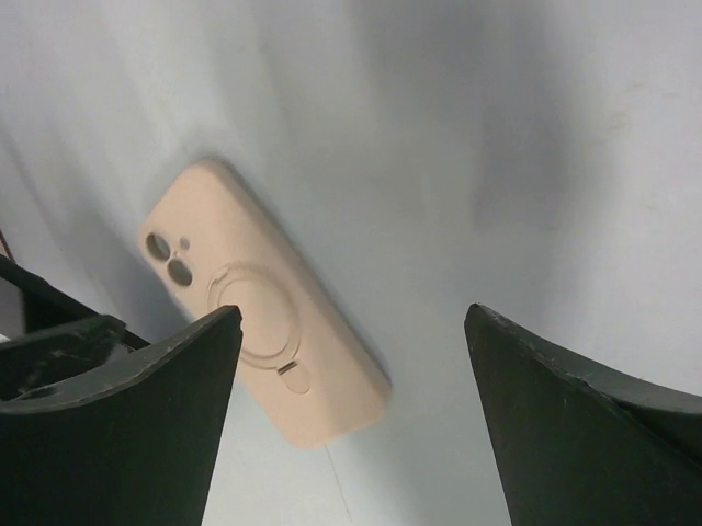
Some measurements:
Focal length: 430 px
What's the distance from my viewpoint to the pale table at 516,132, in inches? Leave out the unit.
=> 5.9
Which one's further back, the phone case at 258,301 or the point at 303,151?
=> phone case at 258,301
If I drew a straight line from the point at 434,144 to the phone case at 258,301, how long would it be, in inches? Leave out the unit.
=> 4.7
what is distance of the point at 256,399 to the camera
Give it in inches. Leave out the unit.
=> 9.9
